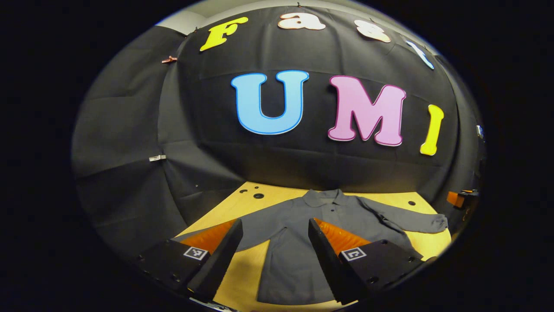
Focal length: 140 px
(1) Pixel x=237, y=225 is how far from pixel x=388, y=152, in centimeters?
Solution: 64.1 cm
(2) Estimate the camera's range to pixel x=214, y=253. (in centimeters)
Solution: 7.1 cm
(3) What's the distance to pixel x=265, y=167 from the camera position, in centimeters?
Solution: 67.9 cm
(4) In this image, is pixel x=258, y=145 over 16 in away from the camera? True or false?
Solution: true
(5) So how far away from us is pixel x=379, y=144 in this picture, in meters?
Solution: 0.468 m
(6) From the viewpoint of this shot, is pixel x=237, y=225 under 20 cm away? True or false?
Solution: true
